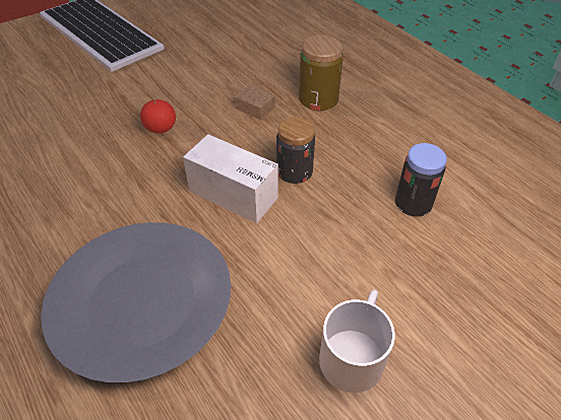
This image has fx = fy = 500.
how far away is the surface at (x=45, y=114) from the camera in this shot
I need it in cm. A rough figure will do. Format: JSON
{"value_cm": 97}
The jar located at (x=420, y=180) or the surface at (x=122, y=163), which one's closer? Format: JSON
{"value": "jar located at (x=420, y=180)"}
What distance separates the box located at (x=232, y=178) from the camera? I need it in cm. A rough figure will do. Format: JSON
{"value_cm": 75}
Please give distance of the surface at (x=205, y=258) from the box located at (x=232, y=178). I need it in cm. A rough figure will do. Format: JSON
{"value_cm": 12}
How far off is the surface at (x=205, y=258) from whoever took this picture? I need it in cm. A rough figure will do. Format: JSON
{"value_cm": 73}
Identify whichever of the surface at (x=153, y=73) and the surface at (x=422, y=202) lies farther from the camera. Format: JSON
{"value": "surface at (x=153, y=73)"}
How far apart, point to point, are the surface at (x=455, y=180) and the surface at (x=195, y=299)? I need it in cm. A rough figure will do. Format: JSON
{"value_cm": 48}
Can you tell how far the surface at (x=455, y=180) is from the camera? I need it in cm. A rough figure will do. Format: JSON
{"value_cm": 86}
